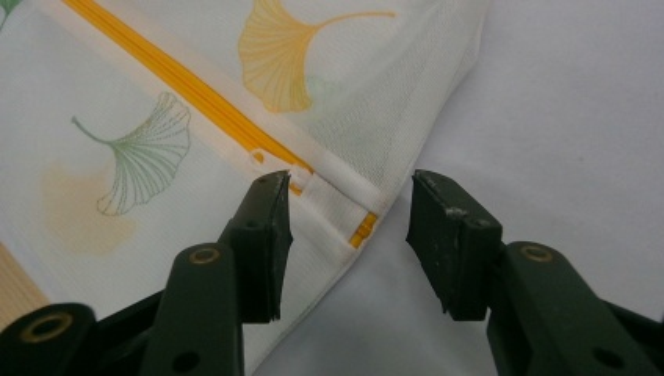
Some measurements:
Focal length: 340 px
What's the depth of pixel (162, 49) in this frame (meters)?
0.160 meters.

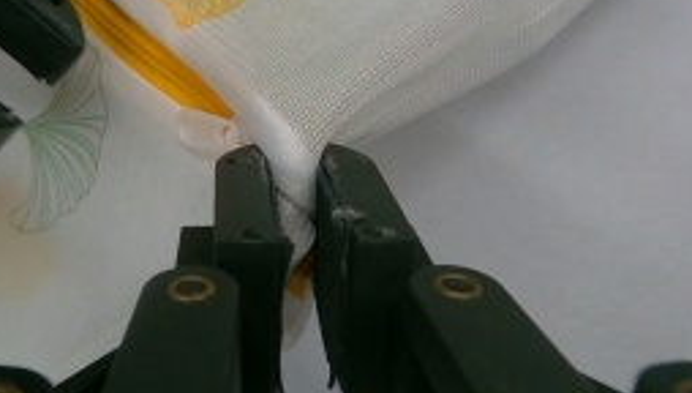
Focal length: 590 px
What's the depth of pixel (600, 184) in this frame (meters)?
0.153 meters.

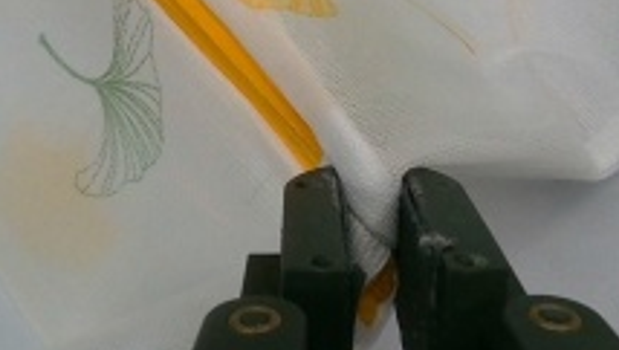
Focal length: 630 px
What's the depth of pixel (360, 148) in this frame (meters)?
0.113 meters.

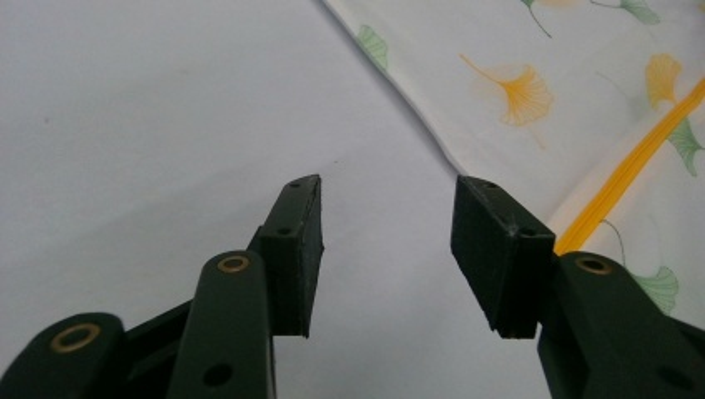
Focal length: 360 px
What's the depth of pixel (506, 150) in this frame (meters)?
0.201 meters.

